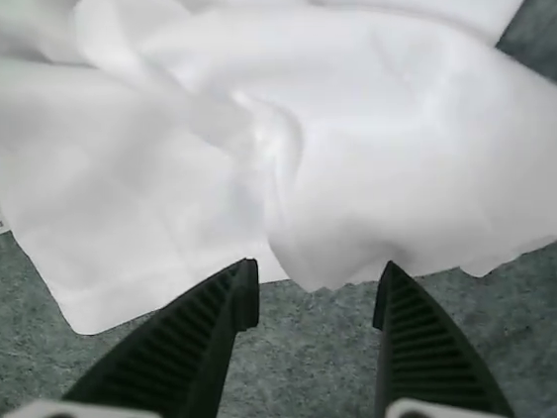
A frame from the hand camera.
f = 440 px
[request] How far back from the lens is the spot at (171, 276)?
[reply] It's 18.2 centimeters away.
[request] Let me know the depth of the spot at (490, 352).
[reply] Close to 19.2 centimeters.
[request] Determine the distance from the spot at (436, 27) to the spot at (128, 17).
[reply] Looks like 8.9 centimeters.
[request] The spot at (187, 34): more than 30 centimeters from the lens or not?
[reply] Nope.
